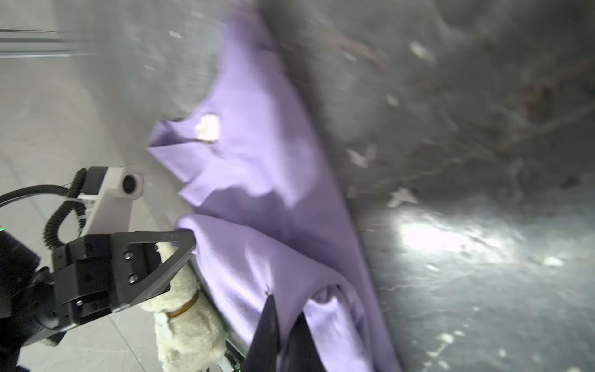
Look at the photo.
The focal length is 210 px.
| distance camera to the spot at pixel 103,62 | 300 millimeters |
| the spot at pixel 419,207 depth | 88 millimeters |
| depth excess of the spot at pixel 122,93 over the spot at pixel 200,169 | 126 millimeters |
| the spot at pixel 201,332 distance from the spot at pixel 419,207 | 469 millimeters |
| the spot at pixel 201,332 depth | 411 millimeters |
